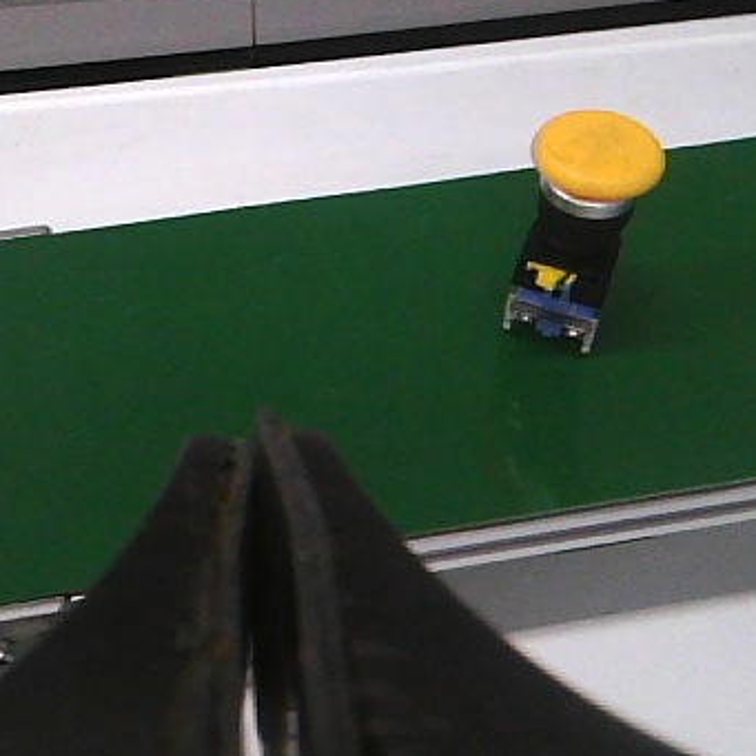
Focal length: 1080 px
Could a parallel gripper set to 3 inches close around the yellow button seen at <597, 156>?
Yes.
